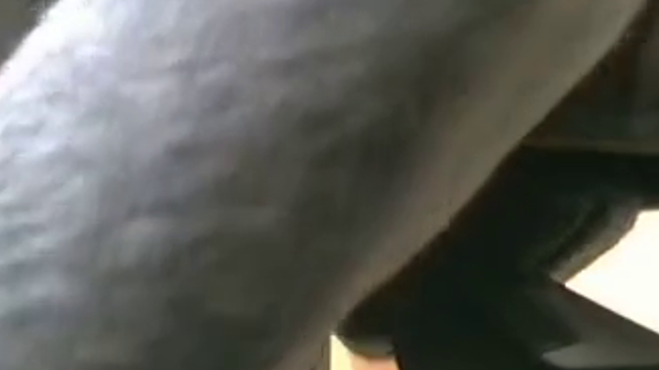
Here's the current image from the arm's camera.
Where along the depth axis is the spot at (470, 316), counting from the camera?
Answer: Around 7.6 centimeters
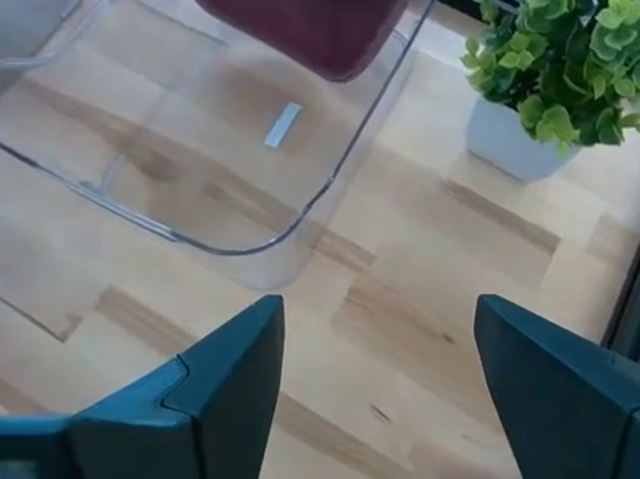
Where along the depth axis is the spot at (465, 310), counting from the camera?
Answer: Around 29.5 centimeters
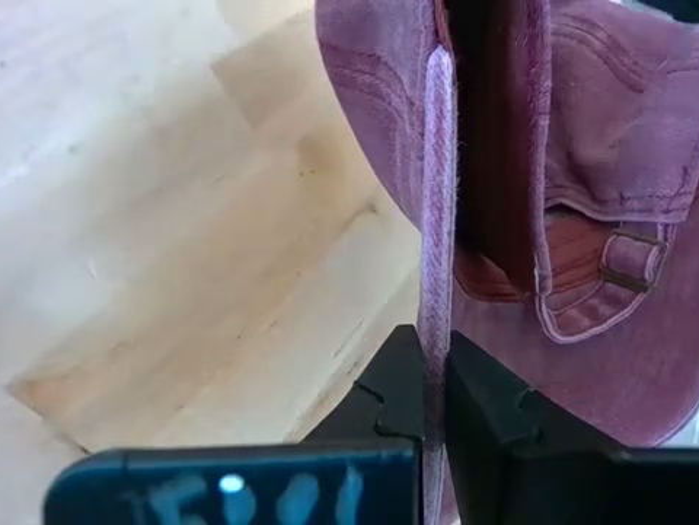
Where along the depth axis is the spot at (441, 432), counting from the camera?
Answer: Around 8.9 centimeters
